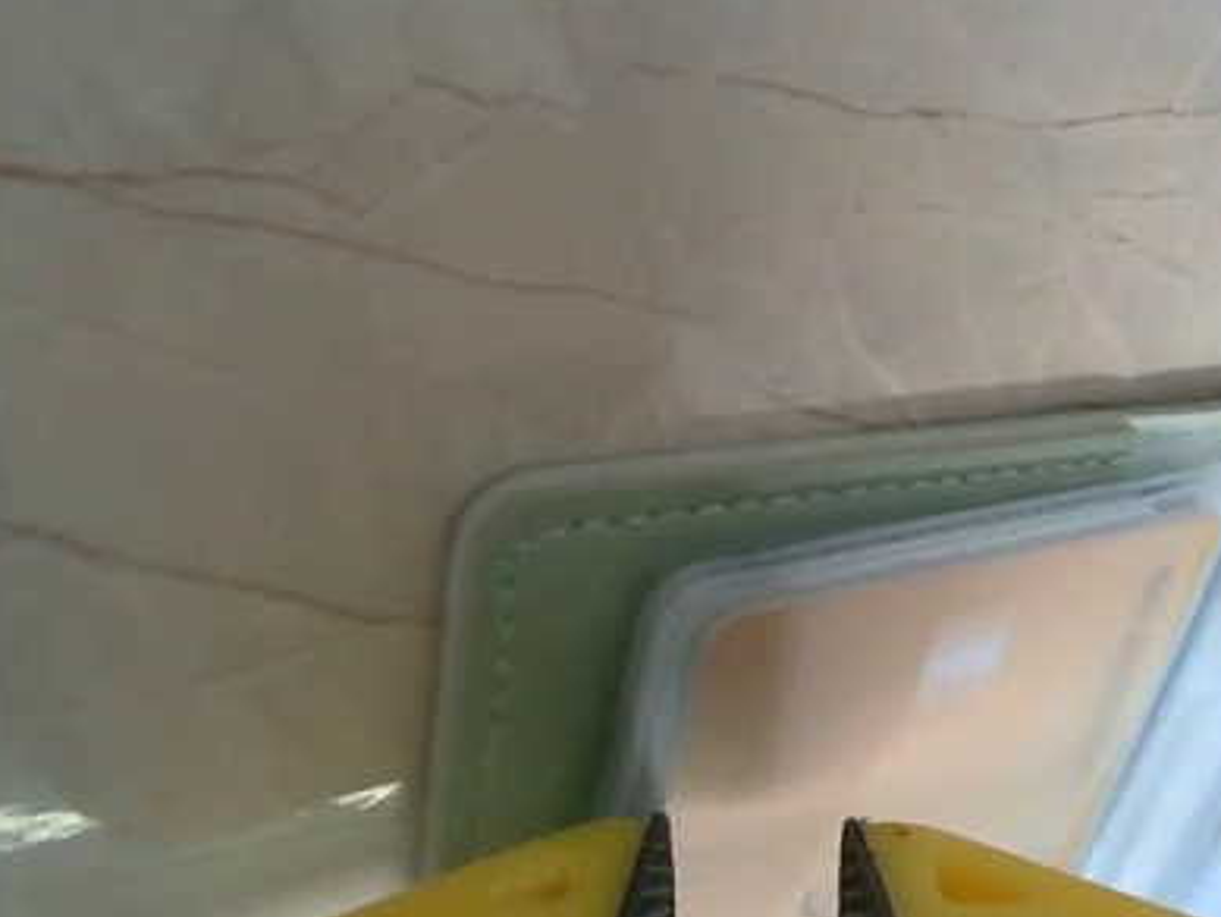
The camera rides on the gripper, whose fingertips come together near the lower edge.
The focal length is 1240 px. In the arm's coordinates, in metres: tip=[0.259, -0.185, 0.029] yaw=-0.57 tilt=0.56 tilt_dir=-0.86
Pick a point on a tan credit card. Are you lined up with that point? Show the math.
Tan credit card: pixel (971, 661)
Where the gripper would land: (707, 811)
Error right in the image ~ 0.026 m
Error up in the image ~ 0.005 m
Image right, in the arm's axes = (cos(yaw), sin(yaw)) = (cos(-0.57), sin(-0.57)) = (0.842, -0.540)
Image up, in the arm's axes = (-sin(yaw), cos(yaw)) = (0.540, 0.842)
Move = error right * image right + error up * image up = 0.026 * (0.842, -0.540) + 0.005 * (0.540, 0.842) = (0.025, -0.010) m
Goal = tip + move = (0.259, -0.185) + (0.025, -0.010) = (0.284, -0.195) m
Length of the move = sqrt(0.025**2 + (-0.010)**2) = 0.027 m
Lined up (within 0.02 m)? 0.027 >= 0.02, so no
